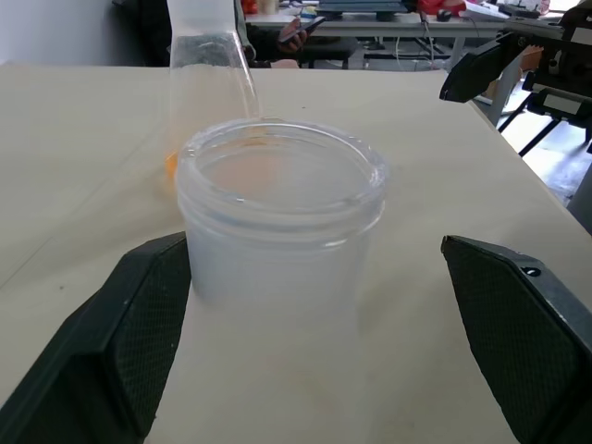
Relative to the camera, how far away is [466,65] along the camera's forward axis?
0.212 meters

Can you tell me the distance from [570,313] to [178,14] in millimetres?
229

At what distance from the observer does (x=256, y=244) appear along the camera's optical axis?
8.1 centimetres

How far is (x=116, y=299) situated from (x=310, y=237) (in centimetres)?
4.2

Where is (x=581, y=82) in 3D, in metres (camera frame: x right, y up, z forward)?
(0.174, 0.086, 0.219)

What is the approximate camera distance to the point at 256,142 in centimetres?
9.8

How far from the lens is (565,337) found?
0.059 metres

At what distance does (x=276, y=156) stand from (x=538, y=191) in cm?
31.1

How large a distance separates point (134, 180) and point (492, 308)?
311 mm

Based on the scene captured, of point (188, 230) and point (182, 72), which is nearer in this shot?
point (188, 230)

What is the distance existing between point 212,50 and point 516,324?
0.216 metres

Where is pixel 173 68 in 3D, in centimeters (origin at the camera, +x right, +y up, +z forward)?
(-7.6, 9.7, 22.6)

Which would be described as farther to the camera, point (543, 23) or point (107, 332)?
point (543, 23)

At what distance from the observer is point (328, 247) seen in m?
0.101

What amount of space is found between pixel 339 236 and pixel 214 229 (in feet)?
0.112

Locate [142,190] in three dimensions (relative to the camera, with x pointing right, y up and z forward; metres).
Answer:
(-0.130, 0.029, 0.309)

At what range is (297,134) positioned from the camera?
0.101 meters

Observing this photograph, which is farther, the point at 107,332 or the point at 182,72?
the point at 182,72

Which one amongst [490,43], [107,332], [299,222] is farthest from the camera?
[490,43]

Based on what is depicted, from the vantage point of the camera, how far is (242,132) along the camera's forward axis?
10.1cm

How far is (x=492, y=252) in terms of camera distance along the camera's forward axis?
8.2 cm

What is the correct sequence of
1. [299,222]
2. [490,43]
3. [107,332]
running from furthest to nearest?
[490,43]
[299,222]
[107,332]

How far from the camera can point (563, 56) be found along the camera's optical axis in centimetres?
22.3
